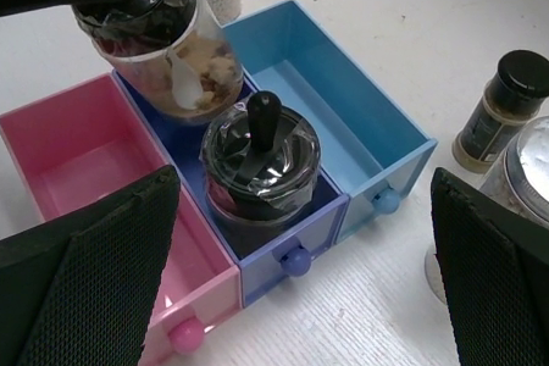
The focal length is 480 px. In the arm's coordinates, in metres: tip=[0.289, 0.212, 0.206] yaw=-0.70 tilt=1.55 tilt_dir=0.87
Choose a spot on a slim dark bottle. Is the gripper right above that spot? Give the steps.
Slim dark bottle: pixel (525, 81)
Going straight down, the gripper lands at: (283, 337)
Offset right in the image ≈ 0.147 m
Offset up in the image ≈ 0.138 m
Image right, in the arm's axes = (cos(yaw), sin(yaw)) = (cos(-0.70), sin(-0.70)) = (0.765, -0.644)
Image up, in the arm's axes = (-sin(yaw), cos(yaw)) = (0.644, 0.765)
Move = offset right × image right + offset up × image up = 0.147 × (0.765, -0.644) + 0.138 × (0.644, 0.765) = (0.201, 0.011) m
New position = tip + move = (0.289, 0.212) + (0.201, 0.011) = (0.490, 0.223) m
Length of the move = √(0.201² + 0.011²) = 0.201 m
Lined up (within 0.02 m)? 0.201 ≥ 0.02, so no
